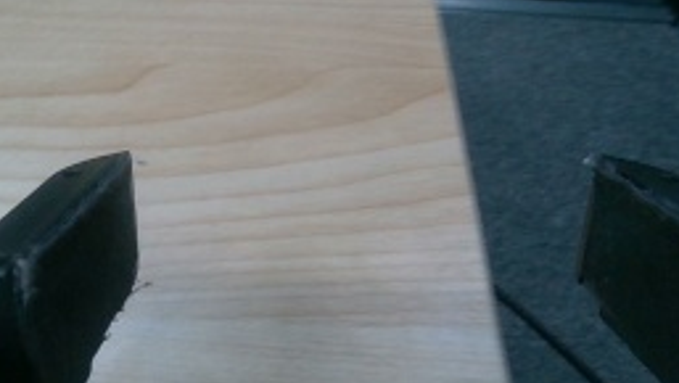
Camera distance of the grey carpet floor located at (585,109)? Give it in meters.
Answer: Around 1.032 meters
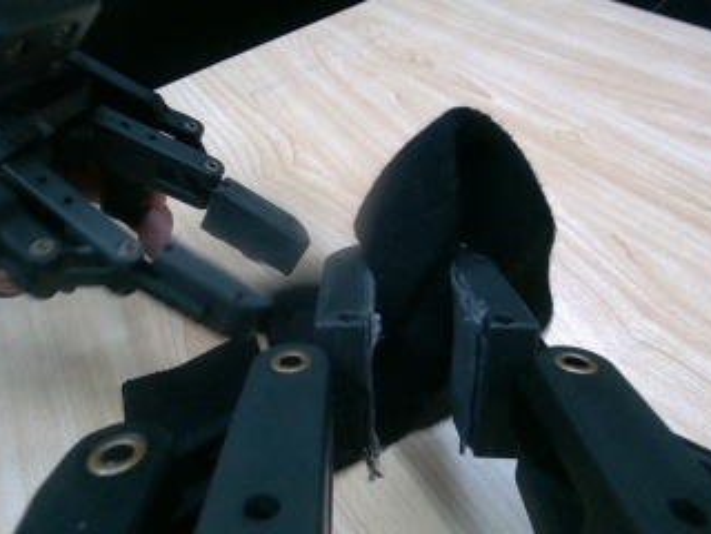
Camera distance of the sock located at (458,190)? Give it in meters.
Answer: Around 0.084 meters
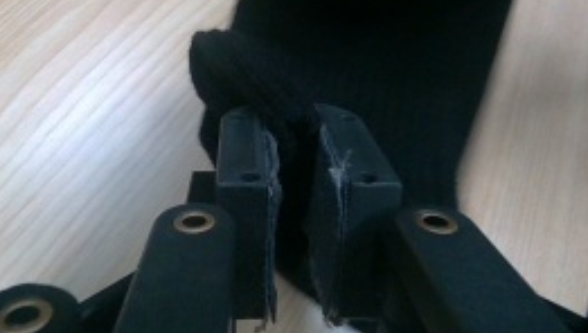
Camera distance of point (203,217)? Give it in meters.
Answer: Around 0.072 meters
